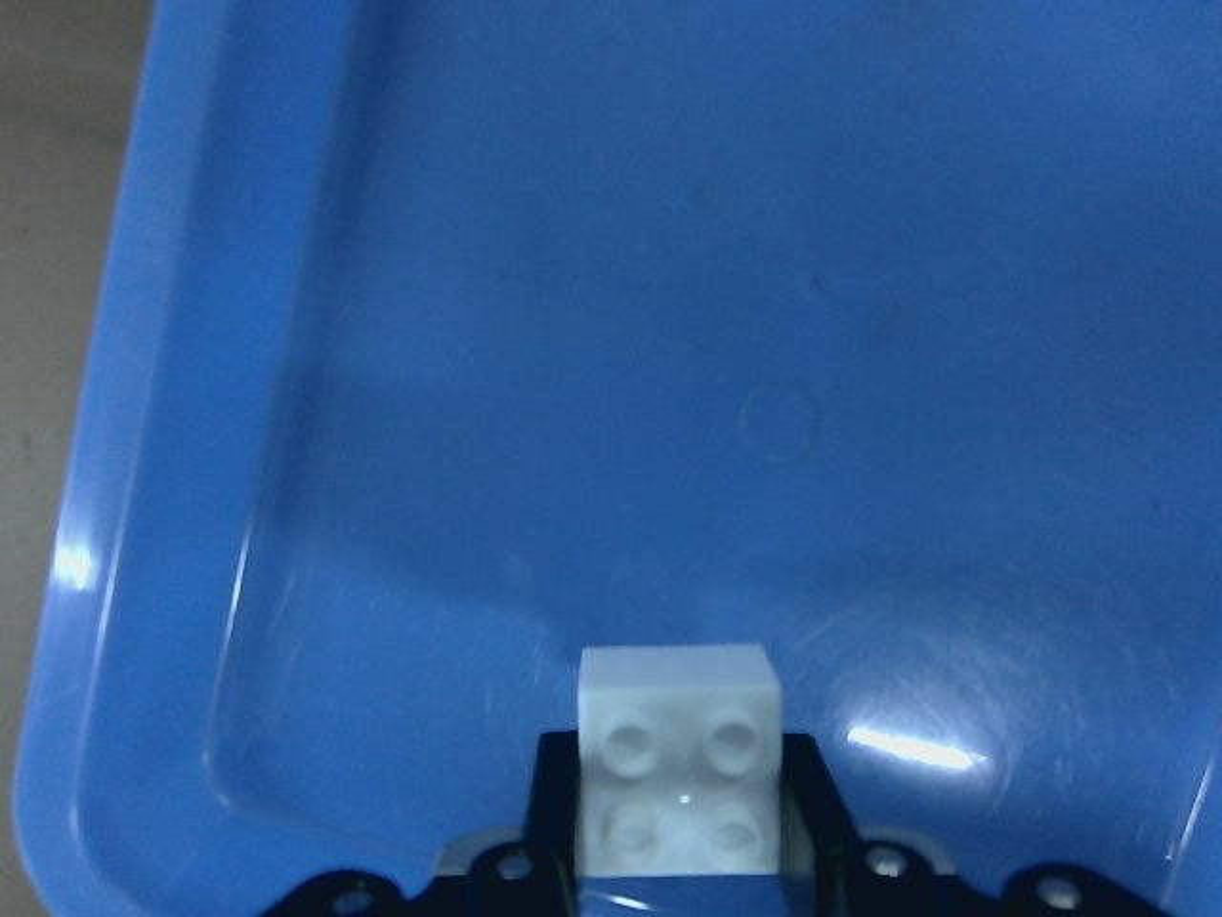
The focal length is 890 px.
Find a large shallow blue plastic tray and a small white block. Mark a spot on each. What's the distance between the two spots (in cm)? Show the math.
Large shallow blue plastic tray: at (537, 333), depth ≈ 19.1 cm
Small white block: at (676, 721), depth ≈ 14.1 cm
Gap across the image ≈ 7.4 cm
Depth gap = 19.1 - 14.1 = 5.0 cm
Straight-line distance = sqrt(gap across the image^2 + depth gap^2) = sqrt(7.4^2 + 5.0^2) = 8.9 cm
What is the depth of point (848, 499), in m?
0.190
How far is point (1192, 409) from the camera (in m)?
0.186
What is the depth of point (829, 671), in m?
0.194
